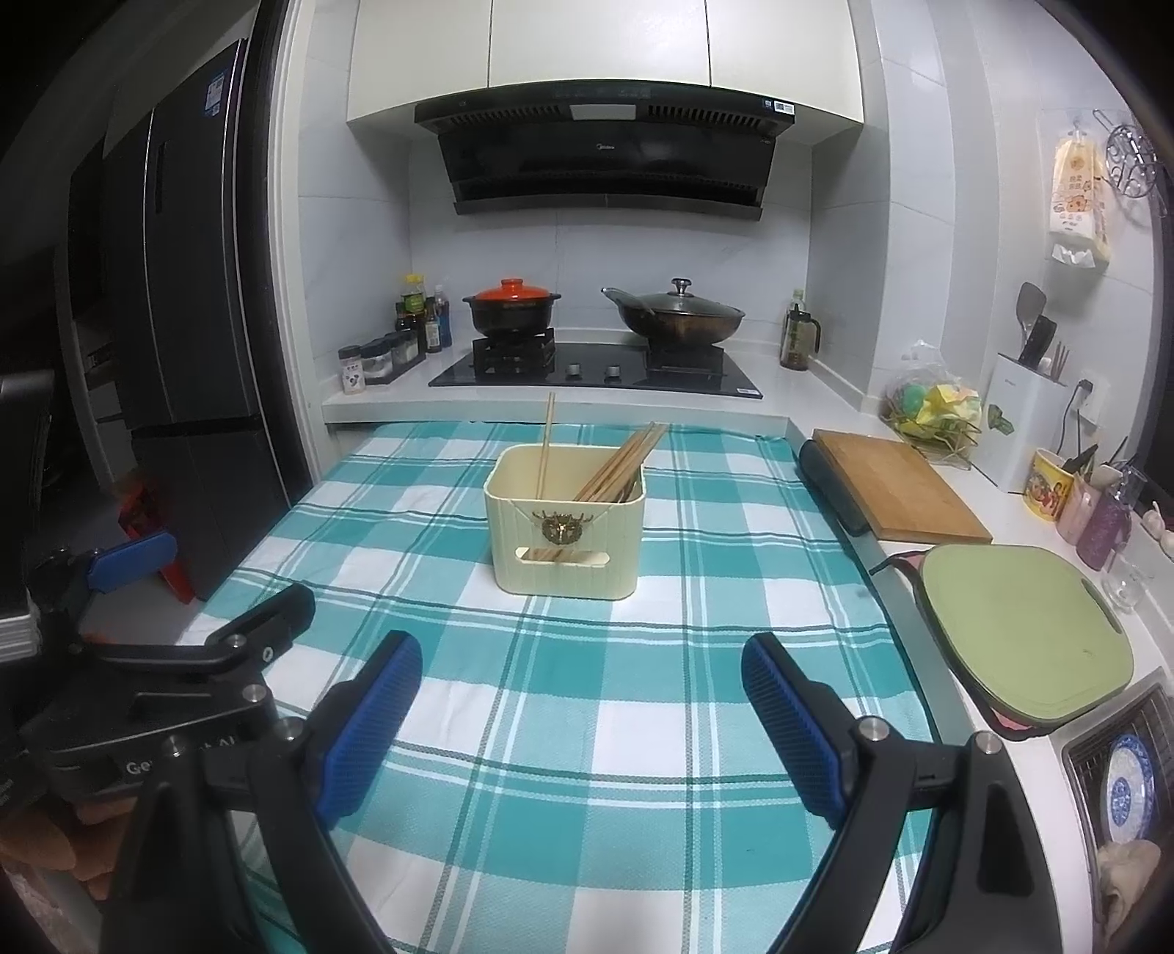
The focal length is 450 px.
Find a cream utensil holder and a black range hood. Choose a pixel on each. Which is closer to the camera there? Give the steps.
Cream utensil holder: at (596, 534), depth ~ 44.3 cm
Black range hood: at (588, 144), depth ~ 88.3 cm
Comparison: 44.3 < 88.3
Closer: cream utensil holder
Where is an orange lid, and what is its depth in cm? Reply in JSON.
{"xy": [515, 289], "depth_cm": 102.1}
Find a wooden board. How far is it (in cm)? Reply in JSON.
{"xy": [907, 501], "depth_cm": 50.9}
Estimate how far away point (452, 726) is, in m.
0.348
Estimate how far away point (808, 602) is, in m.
0.471
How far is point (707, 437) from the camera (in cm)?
84.1
